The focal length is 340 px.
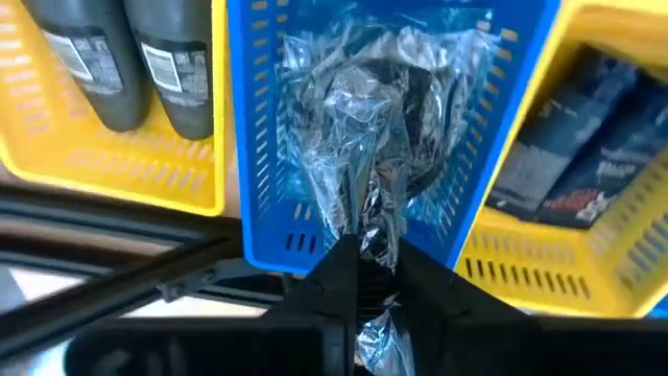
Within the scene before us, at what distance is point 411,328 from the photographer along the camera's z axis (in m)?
0.078

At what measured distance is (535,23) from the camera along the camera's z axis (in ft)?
0.375

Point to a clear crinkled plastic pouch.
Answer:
(376, 116)

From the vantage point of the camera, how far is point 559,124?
0.544 feet

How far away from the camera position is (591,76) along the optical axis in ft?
0.505

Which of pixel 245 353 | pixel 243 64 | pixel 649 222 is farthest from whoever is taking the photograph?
pixel 649 222

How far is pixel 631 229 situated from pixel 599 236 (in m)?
0.019

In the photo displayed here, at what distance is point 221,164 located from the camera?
15.3cm

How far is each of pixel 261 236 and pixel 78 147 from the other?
10.7cm

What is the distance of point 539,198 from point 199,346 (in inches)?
8.15

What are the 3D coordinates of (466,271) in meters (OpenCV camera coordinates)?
(0.076, 0.047, 0.200)

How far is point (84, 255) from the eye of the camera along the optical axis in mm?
248

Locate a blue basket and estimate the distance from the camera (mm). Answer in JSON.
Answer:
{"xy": [262, 157], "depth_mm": 167}

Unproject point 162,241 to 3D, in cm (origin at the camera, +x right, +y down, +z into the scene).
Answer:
(-12.1, 3.5, 23.7)

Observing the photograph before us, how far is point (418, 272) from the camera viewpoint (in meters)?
0.079

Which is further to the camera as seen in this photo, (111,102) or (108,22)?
(111,102)

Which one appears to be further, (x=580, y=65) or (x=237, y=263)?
(x=237, y=263)

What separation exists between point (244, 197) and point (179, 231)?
0.096m

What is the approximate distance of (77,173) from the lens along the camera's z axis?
0.166 meters
